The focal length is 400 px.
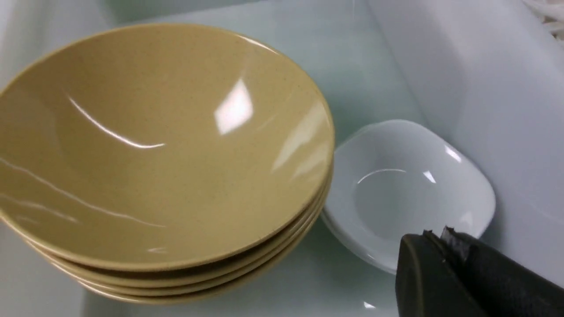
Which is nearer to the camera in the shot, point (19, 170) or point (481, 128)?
point (19, 170)

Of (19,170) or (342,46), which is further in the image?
(342,46)

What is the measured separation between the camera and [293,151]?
29.3 centimetres

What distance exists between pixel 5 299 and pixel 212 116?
0.661ft

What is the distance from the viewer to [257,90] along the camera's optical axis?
330 mm

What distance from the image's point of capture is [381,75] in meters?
0.465

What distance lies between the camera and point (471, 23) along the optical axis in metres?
0.332

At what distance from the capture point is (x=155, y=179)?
32.6cm

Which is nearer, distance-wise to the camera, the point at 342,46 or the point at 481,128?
the point at 481,128

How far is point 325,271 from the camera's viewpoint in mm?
332

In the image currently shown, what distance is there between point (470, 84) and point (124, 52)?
29.1 cm

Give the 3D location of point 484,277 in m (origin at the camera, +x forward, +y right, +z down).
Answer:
(0.091, 0.046, 0.026)

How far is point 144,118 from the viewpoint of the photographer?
13.28 inches

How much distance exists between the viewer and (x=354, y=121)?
0.425 m

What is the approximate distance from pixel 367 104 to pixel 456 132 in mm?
100

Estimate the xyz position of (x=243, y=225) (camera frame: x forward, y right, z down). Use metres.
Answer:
(0.271, -0.027, 0.042)

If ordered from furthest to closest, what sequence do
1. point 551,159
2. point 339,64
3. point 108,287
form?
point 339,64 → point 551,159 → point 108,287

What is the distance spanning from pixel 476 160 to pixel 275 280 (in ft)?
0.673

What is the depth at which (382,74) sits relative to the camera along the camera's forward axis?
0.466 meters

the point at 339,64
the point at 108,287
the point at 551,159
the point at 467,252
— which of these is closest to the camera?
the point at 467,252

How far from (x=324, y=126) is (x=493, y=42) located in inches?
6.17

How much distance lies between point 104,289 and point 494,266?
196 mm

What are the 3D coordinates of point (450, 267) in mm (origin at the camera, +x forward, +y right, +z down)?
(96, 40, 25)
